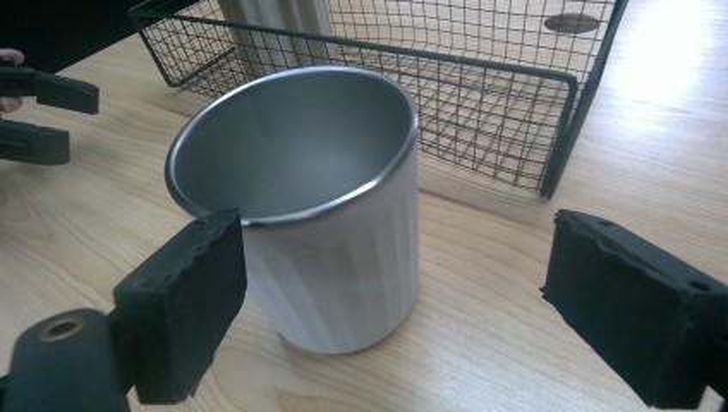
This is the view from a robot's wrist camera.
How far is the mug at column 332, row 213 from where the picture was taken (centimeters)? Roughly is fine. That's 10 centimeters.
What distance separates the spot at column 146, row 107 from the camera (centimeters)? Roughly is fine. Approximately 37 centimeters.
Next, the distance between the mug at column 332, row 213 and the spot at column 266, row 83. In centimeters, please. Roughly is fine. Estimated: 8 centimeters.
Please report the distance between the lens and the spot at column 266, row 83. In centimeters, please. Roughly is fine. I'd say 16 centimeters.
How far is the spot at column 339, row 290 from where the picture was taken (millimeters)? 128 millimeters from the camera.
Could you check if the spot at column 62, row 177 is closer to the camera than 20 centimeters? Nope
